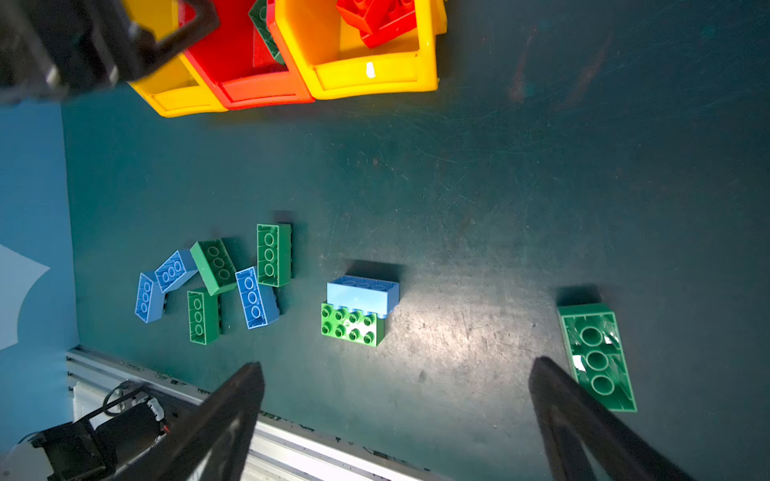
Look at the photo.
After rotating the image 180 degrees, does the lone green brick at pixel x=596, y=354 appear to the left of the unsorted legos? Yes.
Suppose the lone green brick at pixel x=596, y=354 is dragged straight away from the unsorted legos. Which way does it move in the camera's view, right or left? Right.
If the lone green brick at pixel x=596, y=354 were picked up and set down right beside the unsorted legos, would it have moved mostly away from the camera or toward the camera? Away from the camera.
